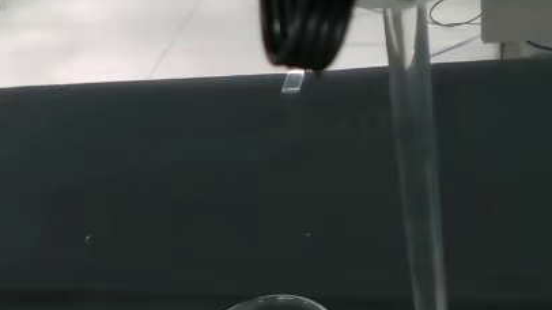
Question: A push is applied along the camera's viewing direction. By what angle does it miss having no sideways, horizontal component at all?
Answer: 59 degrees.

